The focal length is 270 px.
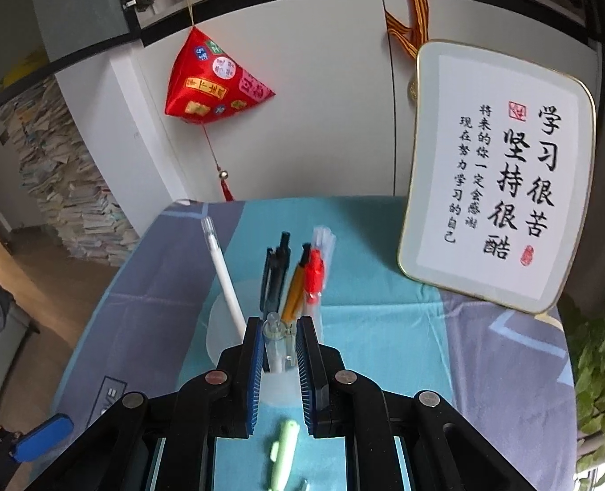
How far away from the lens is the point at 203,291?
0.300 m

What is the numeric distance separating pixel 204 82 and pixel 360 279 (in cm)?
37.6

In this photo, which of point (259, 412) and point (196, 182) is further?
point (196, 182)

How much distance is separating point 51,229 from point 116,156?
137.0cm

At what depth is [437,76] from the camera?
192 mm

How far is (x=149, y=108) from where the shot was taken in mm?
517

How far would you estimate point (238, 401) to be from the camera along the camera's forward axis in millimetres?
68

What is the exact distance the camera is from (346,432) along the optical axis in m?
0.065

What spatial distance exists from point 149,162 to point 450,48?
0.641 m

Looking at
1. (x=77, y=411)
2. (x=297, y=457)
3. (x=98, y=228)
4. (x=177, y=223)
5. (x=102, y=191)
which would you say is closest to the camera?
(x=297, y=457)

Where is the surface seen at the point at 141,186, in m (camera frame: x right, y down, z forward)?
(-0.424, -0.163, 0.630)

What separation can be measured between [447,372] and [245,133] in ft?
1.822

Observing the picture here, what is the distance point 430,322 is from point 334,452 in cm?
14.4

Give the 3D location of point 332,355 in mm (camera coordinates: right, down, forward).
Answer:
(12, 40, 95)

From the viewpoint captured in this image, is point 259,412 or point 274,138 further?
point 274,138

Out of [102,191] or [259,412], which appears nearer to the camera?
[259,412]

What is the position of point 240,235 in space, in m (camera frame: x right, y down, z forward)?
(-0.083, -0.013, 0.361)

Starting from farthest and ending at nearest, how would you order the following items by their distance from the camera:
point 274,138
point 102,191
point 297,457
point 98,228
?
1. point 98,228
2. point 102,191
3. point 274,138
4. point 297,457

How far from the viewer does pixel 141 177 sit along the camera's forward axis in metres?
0.606

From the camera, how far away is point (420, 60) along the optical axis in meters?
0.193

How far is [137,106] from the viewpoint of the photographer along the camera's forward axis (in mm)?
485

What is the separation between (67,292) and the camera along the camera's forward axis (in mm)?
1089
